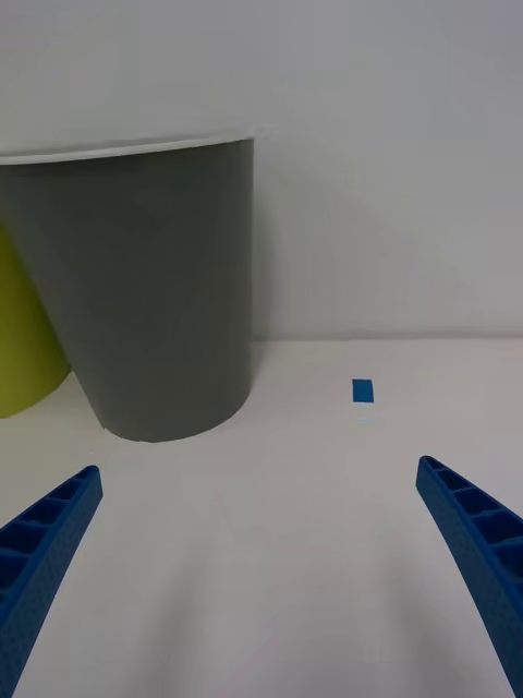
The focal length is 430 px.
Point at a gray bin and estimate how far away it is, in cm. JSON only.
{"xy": [151, 295], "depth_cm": 29.4}
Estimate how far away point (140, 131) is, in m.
0.41
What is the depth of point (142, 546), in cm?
27.8
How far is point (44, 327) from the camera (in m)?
0.43
